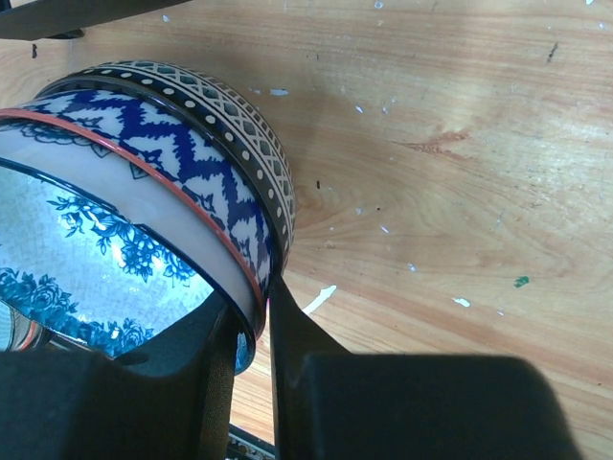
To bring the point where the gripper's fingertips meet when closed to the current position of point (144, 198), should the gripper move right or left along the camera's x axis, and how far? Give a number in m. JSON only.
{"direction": "left", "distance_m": 0.021}

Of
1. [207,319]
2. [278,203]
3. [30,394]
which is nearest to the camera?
[30,394]

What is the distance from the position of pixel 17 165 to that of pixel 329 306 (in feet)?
0.514

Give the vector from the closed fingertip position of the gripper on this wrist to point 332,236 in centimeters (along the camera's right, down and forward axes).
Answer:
(3.1, -1.6, 5.4)

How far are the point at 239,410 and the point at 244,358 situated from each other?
6.06 inches

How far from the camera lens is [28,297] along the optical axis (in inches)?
6.27

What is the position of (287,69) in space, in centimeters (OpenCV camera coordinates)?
(-0.9, -7.2, 18.4)

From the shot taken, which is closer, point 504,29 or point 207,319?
point 207,319

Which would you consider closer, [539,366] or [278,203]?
[278,203]

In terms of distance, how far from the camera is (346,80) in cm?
17.7

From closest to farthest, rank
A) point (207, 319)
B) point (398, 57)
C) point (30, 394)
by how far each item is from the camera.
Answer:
point (30, 394) → point (207, 319) → point (398, 57)

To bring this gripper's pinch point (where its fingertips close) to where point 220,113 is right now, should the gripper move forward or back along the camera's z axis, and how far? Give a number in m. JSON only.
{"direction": "back", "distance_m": 0.024}

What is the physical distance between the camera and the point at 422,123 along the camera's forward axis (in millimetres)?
172

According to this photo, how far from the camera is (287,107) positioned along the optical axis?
0.621 feet

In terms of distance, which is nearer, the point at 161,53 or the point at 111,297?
the point at 111,297

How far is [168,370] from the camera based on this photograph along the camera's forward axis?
2.59 inches

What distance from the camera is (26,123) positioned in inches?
3.96

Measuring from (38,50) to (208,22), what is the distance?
12.0cm

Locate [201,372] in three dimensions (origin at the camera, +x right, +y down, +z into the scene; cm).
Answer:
(-1.8, 2.4, 6.9)

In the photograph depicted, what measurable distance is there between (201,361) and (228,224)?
47mm

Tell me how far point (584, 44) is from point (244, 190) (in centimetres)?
12.6

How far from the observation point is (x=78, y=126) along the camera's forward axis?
9.8 cm

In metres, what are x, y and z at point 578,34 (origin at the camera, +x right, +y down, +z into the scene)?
(0.092, -0.067, 0.147)

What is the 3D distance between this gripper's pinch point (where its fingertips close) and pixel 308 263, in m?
0.066

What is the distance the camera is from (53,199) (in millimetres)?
154

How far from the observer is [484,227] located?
6.95 inches
